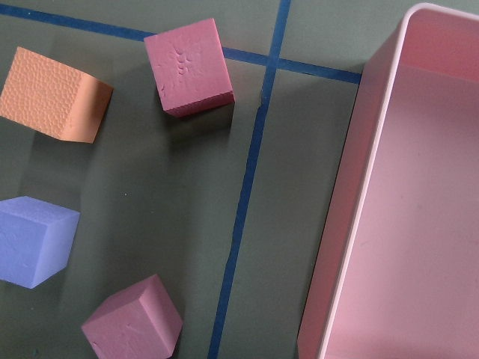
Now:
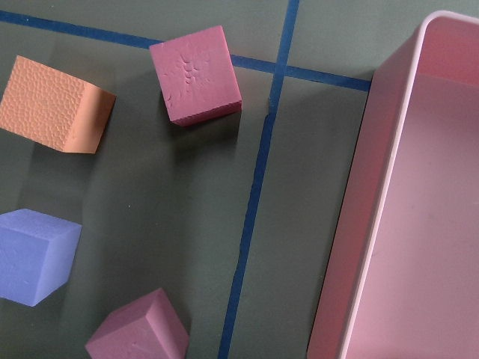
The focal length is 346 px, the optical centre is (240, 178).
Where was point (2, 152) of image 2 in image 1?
[4, 141]
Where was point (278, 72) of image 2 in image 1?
[270, 65]
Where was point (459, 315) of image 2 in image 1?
[447, 304]
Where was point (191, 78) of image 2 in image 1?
[183, 69]
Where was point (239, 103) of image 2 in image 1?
[231, 94]
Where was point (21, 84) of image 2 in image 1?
[21, 75]
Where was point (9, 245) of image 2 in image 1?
[9, 229]
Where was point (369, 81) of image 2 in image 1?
[359, 74]
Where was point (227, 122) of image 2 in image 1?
[220, 113]
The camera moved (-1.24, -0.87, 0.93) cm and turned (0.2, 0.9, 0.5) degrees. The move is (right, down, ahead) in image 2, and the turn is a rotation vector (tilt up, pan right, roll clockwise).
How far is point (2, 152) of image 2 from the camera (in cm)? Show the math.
Same point in image 1: (4, 141)
Lens distortion: small
Corrected for the turn = (4, 141) rotated by (-0.2, -0.9, -0.5) degrees = (-4, 144)
Parallax in y = 144 - 152 = -8 px, too small to triangulate
Estimated depth ≈ 33.8 cm
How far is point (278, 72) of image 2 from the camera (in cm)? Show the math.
Same point in image 1: (270, 65)
Lens distortion: small
Corrected for the turn = (270, 65) rotated by (-0.2, -0.9, -0.5) degrees = (264, 66)
Parallax in x = 264 - 278 = -14 px
Pixels from centre = 264 - 240 = 24 px
Depth = (focal length · move right - pixels from centre · move ahead) / parallax = (346 · (-1.24) - 24 · 0.93) / (-14) = (-429.04 - 22.32) / (-14) = -451.36 / (-14) = 32.2 cm
